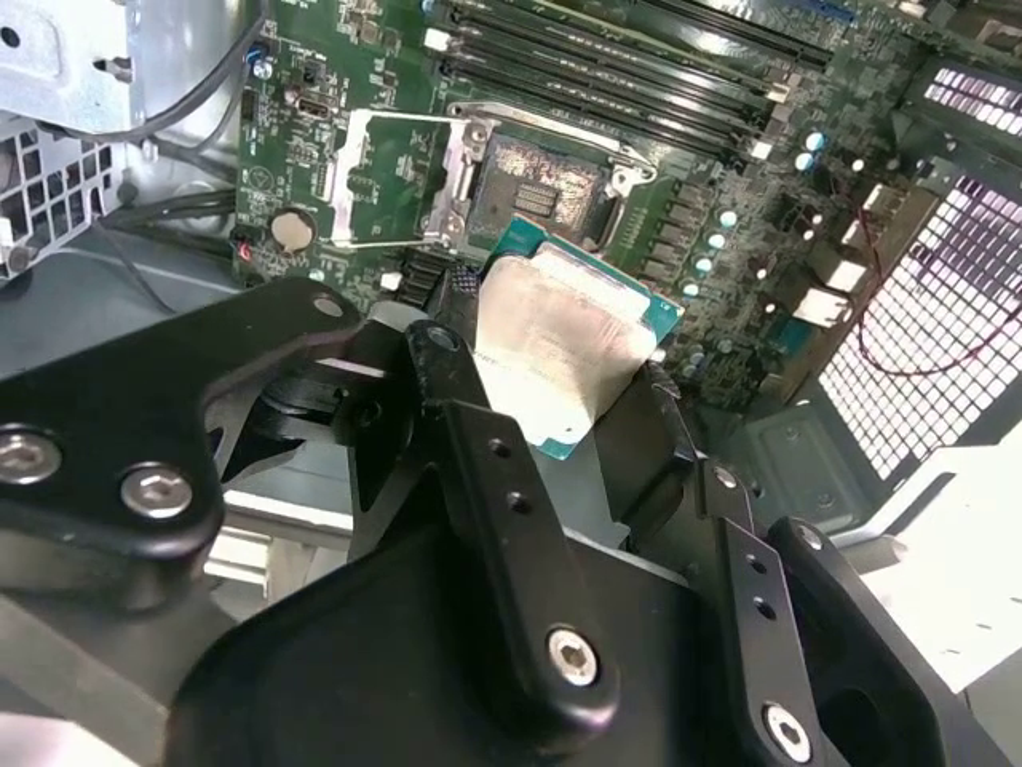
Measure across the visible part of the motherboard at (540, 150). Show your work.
Real span ≈ 30.2 cm
Edge pixels: (246, 88), (883, 224)
Span in the image = sqrt((883 - 246)^2 + (224 - 88)^2) = 651 px
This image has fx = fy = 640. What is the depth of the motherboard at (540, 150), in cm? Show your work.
Depth = focal length * real span / span in the image = 640 * 30.2 / 651 = 29.7 cm
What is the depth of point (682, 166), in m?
0.300
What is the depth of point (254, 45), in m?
0.270
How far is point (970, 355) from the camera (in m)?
0.236
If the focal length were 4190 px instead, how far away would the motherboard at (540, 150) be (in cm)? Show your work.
Depth = focal length * real span / span in the image = 4190 * 30.2 / 651 = 194.4 cm
